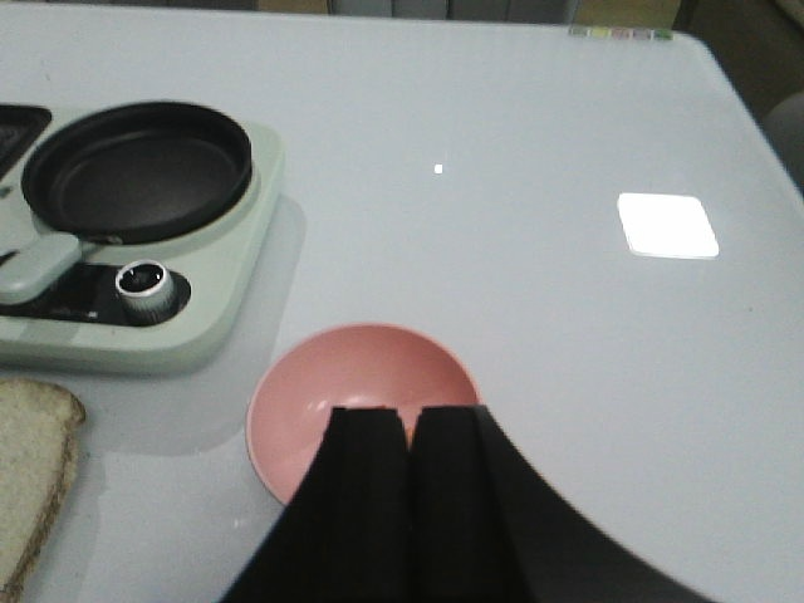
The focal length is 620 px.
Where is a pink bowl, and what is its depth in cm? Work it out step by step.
Pixel: (353, 364)
Edges: (248, 446), (440, 346)
Size in pixels = √((440 − 248)² + (446 − 346)²) = 216 px
Actual size ≈ 13.1 cm
Depth = focal length × actual size / size in pixels = 620 × 13.1 / 216 = 37.6 cm
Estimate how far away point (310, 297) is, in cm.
49.1
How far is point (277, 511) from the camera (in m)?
0.379
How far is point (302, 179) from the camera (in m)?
0.590
